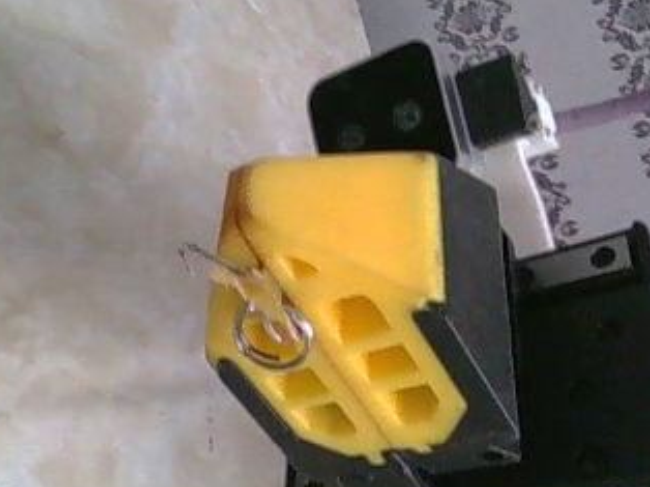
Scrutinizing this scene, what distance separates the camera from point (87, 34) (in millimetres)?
389

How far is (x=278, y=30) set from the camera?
0.568 meters

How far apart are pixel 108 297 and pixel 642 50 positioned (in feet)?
1.669

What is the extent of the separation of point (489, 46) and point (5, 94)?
0.504 meters

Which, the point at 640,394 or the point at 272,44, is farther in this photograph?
the point at 272,44

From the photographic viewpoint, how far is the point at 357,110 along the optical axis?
236 mm

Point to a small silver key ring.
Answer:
(270, 332)

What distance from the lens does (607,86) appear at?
0.684m

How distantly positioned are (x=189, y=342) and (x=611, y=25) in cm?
48.1

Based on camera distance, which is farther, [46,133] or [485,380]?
[46,133]

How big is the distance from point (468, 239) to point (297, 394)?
4.6 cm

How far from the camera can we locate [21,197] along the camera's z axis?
0.321 m

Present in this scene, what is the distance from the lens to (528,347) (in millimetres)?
190

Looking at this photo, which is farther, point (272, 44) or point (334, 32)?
point (334, 32)

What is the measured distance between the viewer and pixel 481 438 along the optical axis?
0.514ft

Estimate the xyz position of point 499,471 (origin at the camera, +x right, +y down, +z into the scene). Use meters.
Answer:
(0.037, 0.048, 0.172)

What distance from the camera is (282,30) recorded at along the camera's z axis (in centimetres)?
57.1

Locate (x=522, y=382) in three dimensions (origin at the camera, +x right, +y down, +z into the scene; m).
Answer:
(0.044, 0.031, 0.184)
